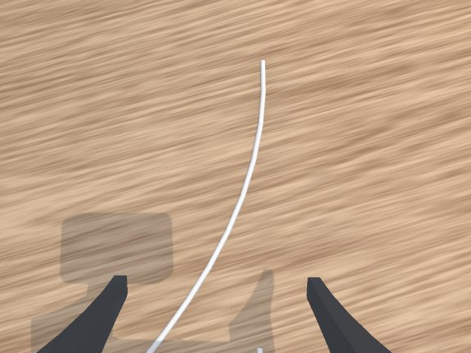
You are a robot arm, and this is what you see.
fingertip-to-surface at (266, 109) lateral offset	right by 3.4 centimeters
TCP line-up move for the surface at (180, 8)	left by 2.9 centimeters; up by 15.5 centimeters
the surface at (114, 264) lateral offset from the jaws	left by 6.6 centimeters
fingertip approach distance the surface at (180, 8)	16.5 centimeters
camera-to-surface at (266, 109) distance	26.8 centimeters
